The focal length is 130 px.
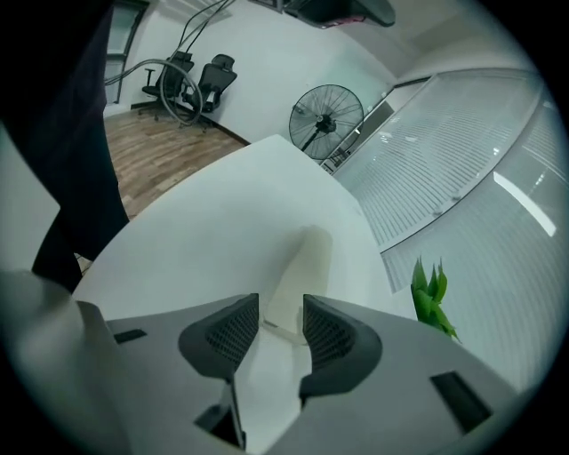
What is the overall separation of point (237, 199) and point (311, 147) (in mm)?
1397

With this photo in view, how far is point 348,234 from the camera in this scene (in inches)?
15.25

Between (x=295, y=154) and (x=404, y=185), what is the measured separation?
567 millimetres

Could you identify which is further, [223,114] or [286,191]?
[223,114]

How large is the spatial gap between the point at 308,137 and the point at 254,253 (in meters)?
1.48

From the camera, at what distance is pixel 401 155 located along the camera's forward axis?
605 mm

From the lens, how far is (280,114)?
1.63m

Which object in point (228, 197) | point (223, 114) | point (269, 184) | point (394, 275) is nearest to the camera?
point (228, 197)

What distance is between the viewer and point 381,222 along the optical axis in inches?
22.20

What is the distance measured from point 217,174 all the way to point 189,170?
129.8cm

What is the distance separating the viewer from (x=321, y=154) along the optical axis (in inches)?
51.24

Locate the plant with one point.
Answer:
(431, 292)

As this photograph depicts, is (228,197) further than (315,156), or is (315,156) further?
(315,156)

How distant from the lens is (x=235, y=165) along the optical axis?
263mm

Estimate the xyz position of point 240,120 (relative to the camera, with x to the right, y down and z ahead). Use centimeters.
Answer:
(-70.0, -169.6, 174.0)

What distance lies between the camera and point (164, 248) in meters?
0.11

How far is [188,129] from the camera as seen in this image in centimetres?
148.3

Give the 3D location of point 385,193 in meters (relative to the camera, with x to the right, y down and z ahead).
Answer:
(0.548, -0.185, 0.618)

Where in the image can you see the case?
[300, 262]
